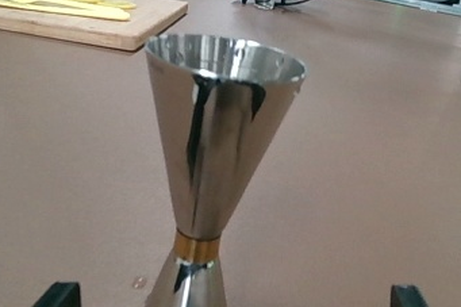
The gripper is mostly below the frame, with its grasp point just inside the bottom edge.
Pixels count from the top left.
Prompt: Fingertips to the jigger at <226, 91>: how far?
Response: The jigger at <226, 91> is located 2.8 in from the end effector's fingertips.

